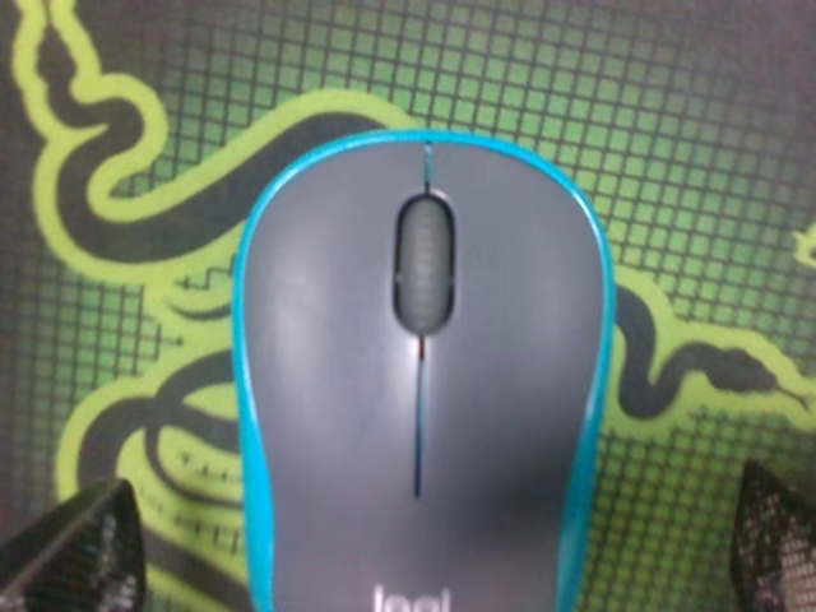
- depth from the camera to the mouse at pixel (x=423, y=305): 0.104 meters
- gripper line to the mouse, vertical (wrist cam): 0.034 meters up
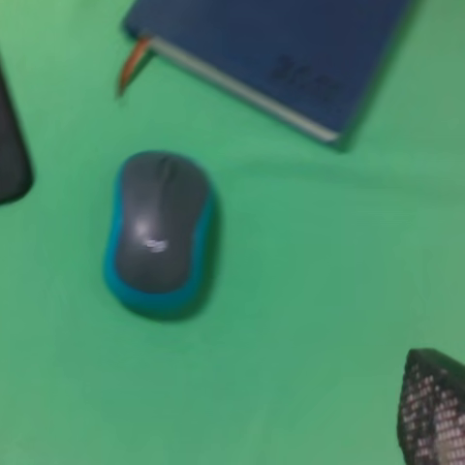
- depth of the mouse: 0.332 meters
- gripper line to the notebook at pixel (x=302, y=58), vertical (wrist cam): 0.030 meters up
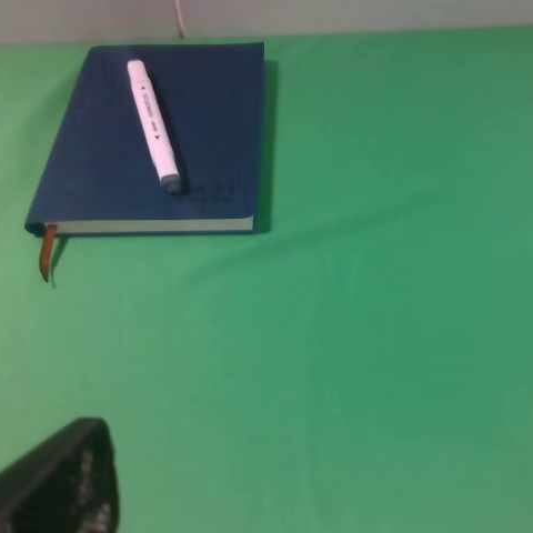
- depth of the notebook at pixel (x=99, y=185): 0.491 meters
